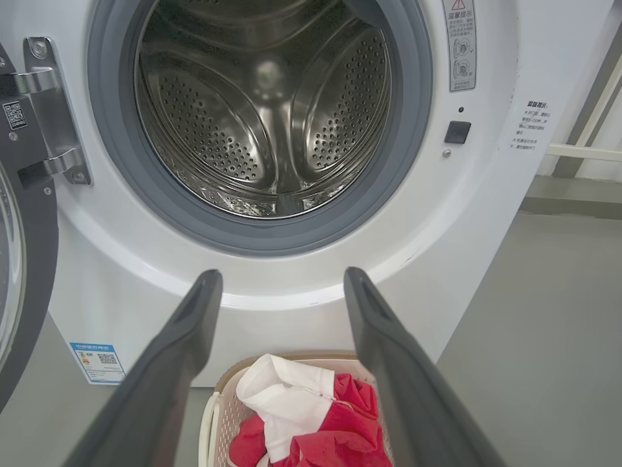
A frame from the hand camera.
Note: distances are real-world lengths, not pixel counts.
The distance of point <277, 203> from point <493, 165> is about 24.3 centimetres.
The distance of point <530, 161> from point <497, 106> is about 7.4 centimetres.
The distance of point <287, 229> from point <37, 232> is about 25.8 centimetres.
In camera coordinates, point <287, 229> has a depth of 39.7 centimetres.
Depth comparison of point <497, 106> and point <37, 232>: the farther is point <497, 106>.
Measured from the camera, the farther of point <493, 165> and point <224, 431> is point <224, 431>.
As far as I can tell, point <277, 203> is 40.4 centimetres from the camera.
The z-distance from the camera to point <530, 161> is 34.6 centimetres.
